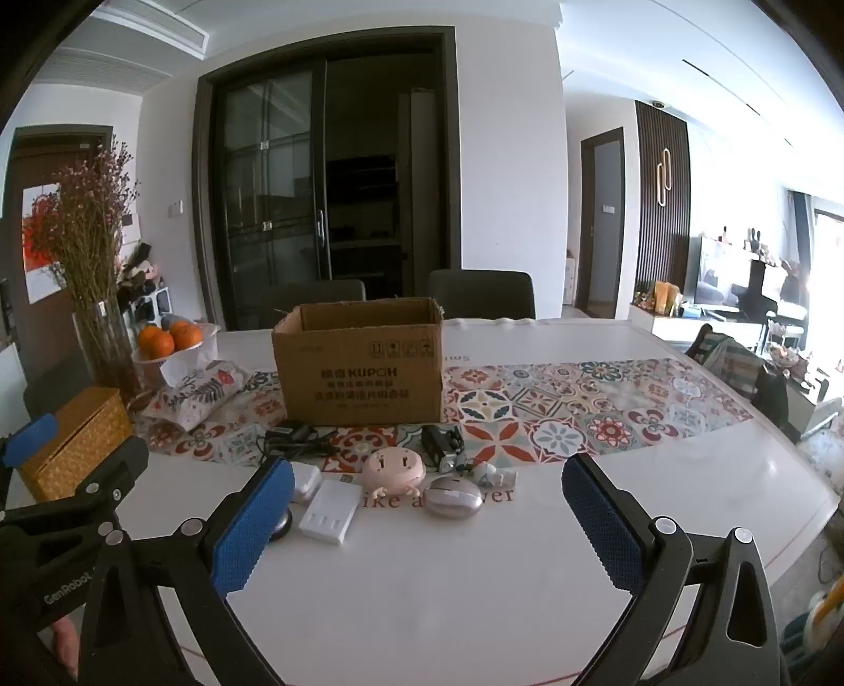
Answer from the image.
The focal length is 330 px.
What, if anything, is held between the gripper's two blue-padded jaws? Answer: The gripper's jaws are open and holding nothing.
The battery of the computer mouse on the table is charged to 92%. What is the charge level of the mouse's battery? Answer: 92%
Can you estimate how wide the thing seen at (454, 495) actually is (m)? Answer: 0.062m
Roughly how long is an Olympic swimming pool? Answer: 50 metres
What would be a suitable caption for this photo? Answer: An open robotic gripper faces a dining table scattered with small gadgets and a cardboard box.
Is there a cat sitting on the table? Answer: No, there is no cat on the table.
